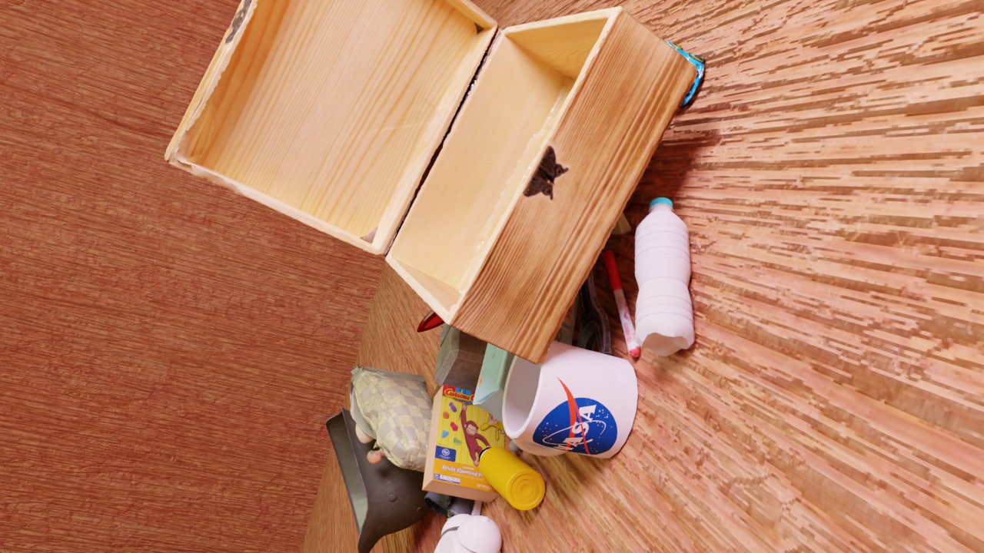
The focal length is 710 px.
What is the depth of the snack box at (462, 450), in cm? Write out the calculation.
Edge pixels: (467, 391), (450, 496)
Real size parallel to the image plane ≈ 13.5 cm
Size in pixels = √((467 − 450)² + (496 − 391)²) = 106 px
Distance from the camera = focal length × real size / size in pixels = 710 × 13.5 / 106 = 90.4 cm
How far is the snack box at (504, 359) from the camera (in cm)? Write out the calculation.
Edge pixels: (576, 302), (480, 407)
Real size parallel to the image plane ≈ 14.9 cm
Size in pixels = √((576 − 480)² + (407 − 302)²) = 142 px
Distance from the camera = focal length × real size / size in pixels = 710 × 14.9 / 142 = 74.5 cm
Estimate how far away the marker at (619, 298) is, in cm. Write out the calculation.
Edge pixels: (607, 250), (636, 359)
Real size parallel to the image plane ≈ 10.7 cm
Size in pixels = √((636 − 607)² + (359 − 250)²) = 113 px
Distance from the camera = focal length × real size / size in pixels = 710 × 10.7 / 113 = 67.2 cm
